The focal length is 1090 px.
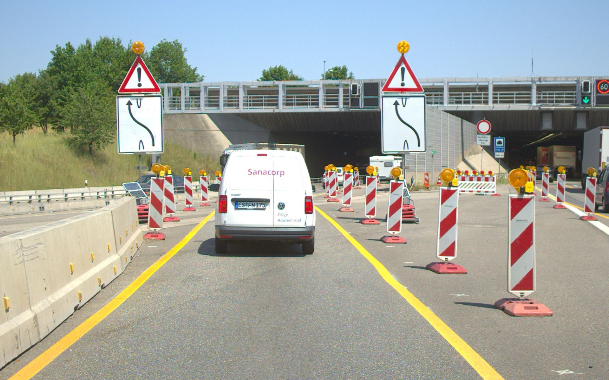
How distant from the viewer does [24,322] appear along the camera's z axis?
878 centimetres

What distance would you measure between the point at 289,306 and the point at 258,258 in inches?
244

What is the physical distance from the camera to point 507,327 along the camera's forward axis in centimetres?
1120

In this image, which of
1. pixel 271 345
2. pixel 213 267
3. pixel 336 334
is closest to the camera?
pixel 271 345

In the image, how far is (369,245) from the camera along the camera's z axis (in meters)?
21.6

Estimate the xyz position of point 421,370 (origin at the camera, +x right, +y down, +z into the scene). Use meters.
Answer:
(0.92, 1.42, 8.40)

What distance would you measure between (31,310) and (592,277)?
9315 millimetres

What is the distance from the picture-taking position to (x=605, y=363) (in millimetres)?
8789

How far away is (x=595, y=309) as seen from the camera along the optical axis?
39.9ft

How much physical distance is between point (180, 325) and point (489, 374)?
11.5ft

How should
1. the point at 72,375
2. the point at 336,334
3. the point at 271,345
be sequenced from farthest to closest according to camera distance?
the point at 336,334 → the point at 271,345 → the point at 72,375

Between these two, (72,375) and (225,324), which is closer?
(72,375)

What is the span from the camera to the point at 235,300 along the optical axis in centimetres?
1274

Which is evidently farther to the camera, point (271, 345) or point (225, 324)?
point (225, 324)

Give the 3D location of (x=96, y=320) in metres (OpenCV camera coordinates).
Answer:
(-2.05, 1.33, 10.82)

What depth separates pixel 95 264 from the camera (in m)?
12.7

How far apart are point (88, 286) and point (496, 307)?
14.9 feet

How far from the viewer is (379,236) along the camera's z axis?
24.4 meters

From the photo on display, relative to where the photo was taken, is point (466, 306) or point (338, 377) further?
point (466, 306)

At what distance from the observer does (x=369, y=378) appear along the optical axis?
801cm

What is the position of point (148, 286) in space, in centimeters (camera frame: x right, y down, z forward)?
(-198, 128, 1400)

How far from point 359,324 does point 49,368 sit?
368 cm

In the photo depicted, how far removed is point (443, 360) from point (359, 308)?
3302mm
